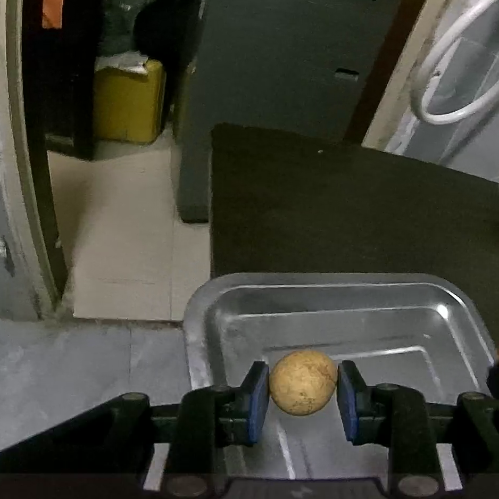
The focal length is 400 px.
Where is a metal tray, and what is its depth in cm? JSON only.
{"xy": [454, 304], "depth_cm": 28.1}
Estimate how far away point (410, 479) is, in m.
0.06
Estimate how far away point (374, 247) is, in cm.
31.4
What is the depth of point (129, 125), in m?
1.40
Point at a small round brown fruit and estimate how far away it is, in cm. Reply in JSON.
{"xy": [302, 382], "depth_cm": 13.9}
